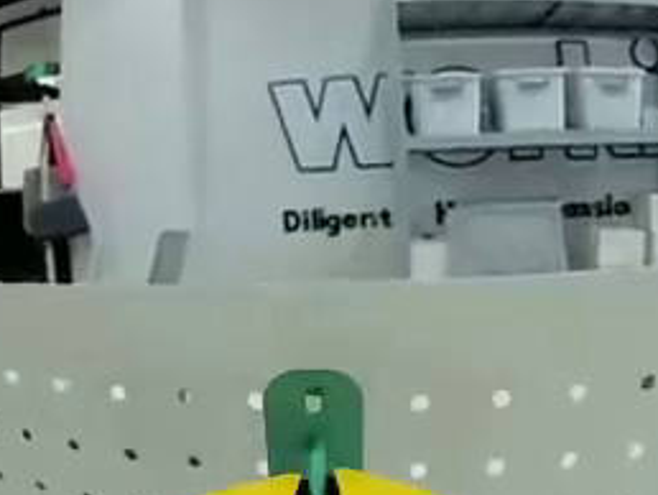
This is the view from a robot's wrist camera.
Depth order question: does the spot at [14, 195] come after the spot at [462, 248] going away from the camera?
Yes
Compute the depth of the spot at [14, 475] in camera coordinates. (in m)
0.19
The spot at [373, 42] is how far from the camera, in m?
2.48
